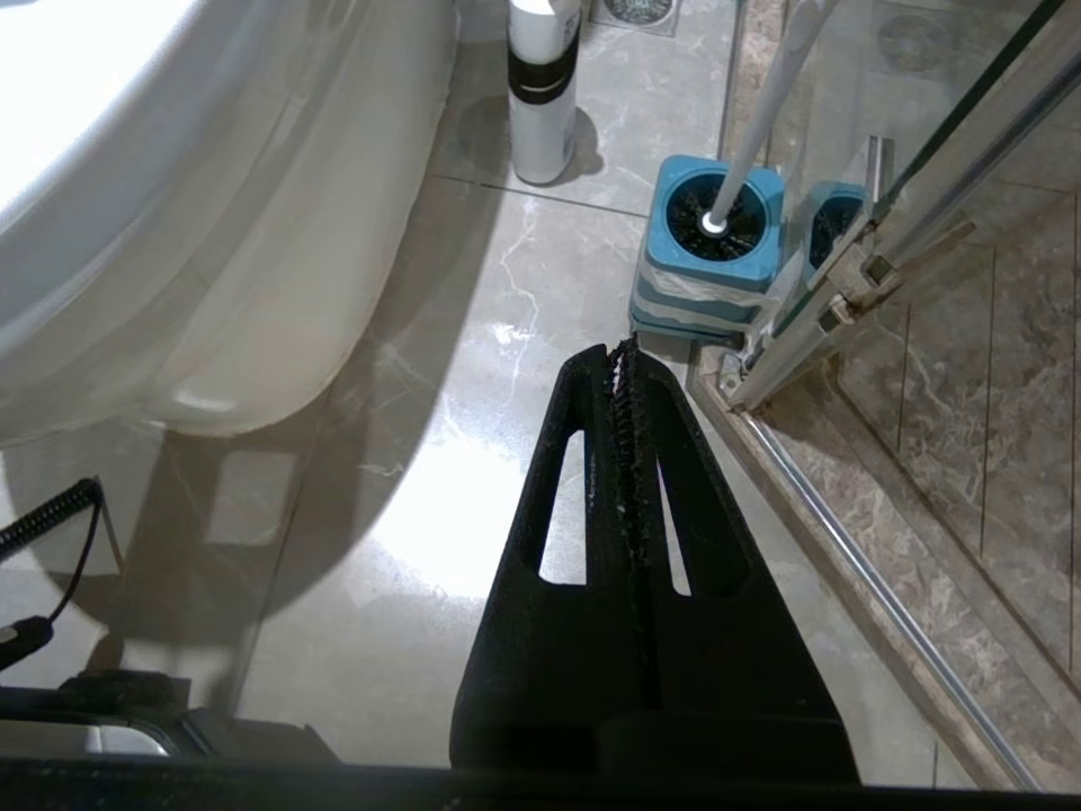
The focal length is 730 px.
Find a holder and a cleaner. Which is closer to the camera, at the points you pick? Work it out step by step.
Holder: at (707, 272), depth: about 53.7 cm
Cleaner: at (539, 114), depth: about 63.3 cm
Compare the depths: 53.7 < 63.3
Closer to the camera: holder
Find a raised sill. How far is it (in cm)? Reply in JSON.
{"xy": [887, 609], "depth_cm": 58.0}
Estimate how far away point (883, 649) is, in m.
0.596
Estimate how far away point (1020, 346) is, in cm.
67.1
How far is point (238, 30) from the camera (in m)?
0.312
